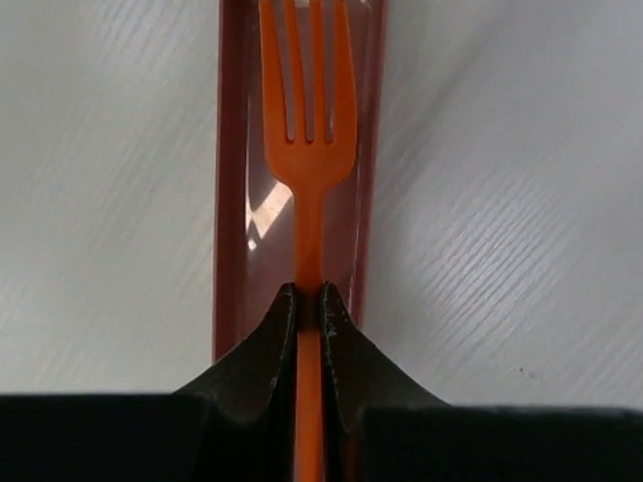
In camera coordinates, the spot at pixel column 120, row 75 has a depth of 16.9 cm.
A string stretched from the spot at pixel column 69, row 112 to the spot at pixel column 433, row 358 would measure 14.9 cm.
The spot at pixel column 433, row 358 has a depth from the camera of 18.1 cm.
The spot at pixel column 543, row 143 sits 16.1 cm from the camera.
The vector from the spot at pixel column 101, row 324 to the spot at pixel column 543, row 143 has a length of 16.4 cm.
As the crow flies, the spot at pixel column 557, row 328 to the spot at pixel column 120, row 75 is 16.7 cm.
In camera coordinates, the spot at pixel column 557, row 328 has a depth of 17.4 cm.
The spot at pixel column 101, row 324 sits 19.1 cm from the camera.
